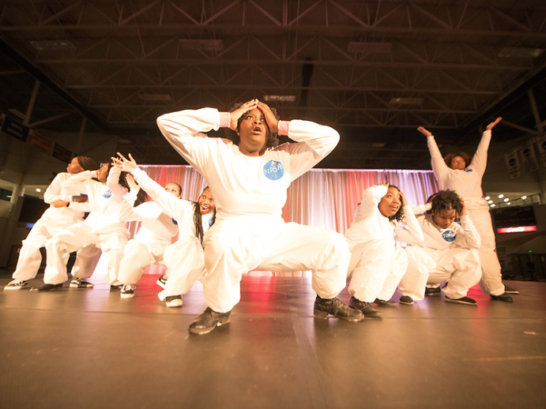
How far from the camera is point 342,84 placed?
22.8ft

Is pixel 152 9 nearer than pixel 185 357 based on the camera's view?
No

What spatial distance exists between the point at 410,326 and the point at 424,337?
23cm

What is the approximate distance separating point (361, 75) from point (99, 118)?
7.57 meters

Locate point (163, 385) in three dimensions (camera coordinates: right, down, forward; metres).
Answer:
(-0.29, 0.49, 0.73)

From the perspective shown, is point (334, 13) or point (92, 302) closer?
point (92, 302)

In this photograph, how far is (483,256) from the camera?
111 inches

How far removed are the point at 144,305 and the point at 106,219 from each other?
1.80 meters

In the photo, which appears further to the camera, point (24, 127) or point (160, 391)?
point (24, 127)

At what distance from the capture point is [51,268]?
2960 mm

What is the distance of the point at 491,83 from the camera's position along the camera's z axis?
692cm

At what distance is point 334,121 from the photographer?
8306 millimetres

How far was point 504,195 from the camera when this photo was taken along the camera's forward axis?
358 inches

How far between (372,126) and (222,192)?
7312mm

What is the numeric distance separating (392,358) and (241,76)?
7.30 m

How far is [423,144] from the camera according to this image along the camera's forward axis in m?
8.37

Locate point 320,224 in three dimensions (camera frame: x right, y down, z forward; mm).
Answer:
(1627, 691, 9248)

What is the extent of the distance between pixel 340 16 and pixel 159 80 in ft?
14.4

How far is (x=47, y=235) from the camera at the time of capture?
322 centimetres

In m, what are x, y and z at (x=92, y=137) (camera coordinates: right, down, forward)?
(-6.03, -2.24, 9.19)

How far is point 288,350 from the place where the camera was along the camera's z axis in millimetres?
1044

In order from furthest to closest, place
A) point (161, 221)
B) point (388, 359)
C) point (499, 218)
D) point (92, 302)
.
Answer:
point (499, 218)
point (161, 221)
point (92, 302)
point (388, 359)

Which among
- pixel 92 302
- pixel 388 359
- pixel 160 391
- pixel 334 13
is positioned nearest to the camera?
pixel 160 391
